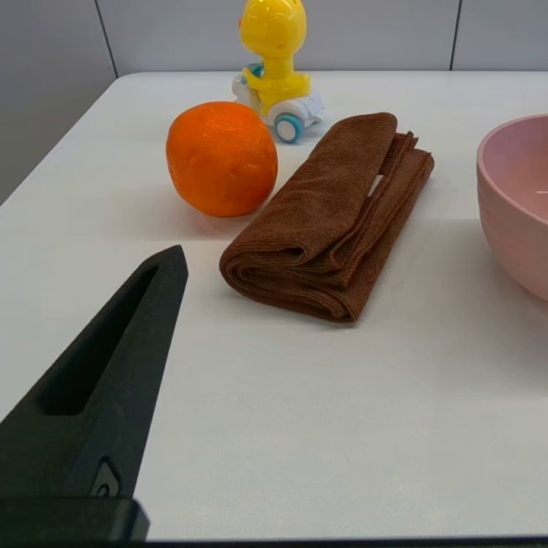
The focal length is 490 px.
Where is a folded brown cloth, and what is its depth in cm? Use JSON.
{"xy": [329, 217], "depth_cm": 29.6}
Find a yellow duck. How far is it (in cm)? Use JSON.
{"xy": [277, 65], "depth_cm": 41.6}
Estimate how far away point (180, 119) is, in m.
0.322
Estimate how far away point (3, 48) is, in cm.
57.2
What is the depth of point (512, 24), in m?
0.556
